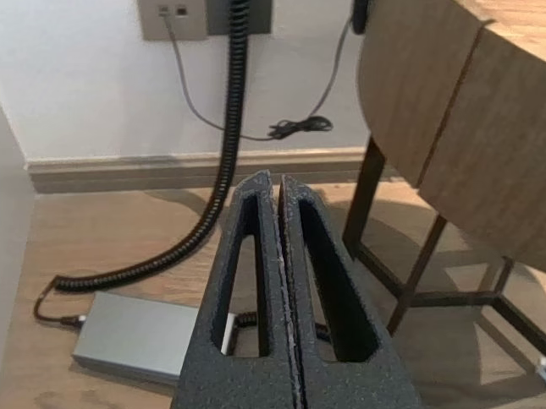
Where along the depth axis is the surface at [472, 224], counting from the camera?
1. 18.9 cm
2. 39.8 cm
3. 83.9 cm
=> 2. 39.8 cm
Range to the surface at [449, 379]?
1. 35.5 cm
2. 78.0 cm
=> 2. 78.0 cm
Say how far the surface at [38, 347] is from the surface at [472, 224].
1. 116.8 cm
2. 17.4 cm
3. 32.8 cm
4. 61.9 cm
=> 4. 61.9 cm
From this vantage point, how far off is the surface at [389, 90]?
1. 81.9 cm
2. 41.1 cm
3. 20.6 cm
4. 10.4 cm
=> 2. 41.1 cm
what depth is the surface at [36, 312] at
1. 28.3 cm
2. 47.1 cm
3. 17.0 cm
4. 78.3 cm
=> 4. 78.3 cm
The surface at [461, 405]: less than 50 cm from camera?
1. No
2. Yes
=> 1. No
